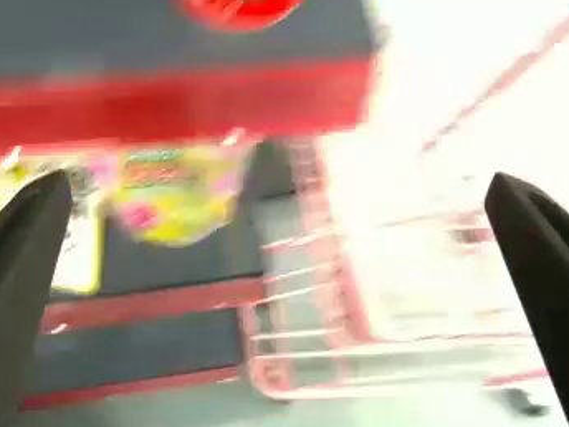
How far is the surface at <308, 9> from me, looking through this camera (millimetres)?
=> 278 mm.
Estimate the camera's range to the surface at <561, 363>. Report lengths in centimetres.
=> 10.1 cm.
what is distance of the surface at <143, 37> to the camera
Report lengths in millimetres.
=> 254 mm.
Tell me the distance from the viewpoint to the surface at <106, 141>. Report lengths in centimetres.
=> 26.8 cm.
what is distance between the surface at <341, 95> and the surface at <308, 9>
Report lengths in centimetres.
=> 4.7 cm.
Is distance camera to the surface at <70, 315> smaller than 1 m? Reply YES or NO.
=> YES.
